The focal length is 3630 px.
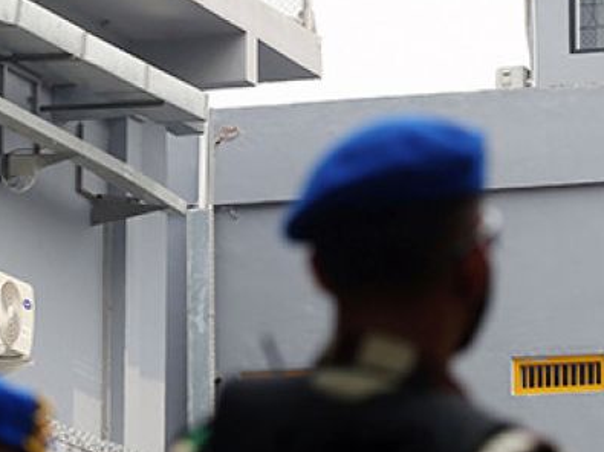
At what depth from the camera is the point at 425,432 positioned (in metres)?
4.84

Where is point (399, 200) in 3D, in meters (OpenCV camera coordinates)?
(0.13, -0.03, 4.93)

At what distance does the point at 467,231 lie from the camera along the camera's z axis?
194 inches

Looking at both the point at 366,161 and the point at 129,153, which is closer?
the point at 366,161

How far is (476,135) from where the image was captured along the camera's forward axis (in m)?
5.06

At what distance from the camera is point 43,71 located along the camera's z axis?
2349cm

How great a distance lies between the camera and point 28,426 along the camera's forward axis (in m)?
5.89

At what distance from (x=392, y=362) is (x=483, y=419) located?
5.9 inches

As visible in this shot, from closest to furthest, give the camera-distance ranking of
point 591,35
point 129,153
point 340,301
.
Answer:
1. point 340,301
2. point 129,153
3. point 591,35

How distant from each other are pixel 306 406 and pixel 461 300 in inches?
10.1

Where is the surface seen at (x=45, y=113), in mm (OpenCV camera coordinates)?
(-1697, -743, 24032)

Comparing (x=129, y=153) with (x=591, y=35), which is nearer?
(x=129, y=153)

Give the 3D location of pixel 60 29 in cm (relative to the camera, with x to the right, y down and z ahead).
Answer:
(-149, -121, 2249)

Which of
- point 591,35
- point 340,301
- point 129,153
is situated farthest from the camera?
point 591,35

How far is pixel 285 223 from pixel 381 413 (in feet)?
1.25

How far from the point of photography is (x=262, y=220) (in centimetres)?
2984

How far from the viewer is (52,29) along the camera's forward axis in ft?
73.2

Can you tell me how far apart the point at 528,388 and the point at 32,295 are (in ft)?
24.6

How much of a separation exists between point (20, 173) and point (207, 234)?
450 centimetres

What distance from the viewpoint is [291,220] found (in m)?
5.00

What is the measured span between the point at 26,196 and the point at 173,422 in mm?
4592

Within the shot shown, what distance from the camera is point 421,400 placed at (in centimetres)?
487
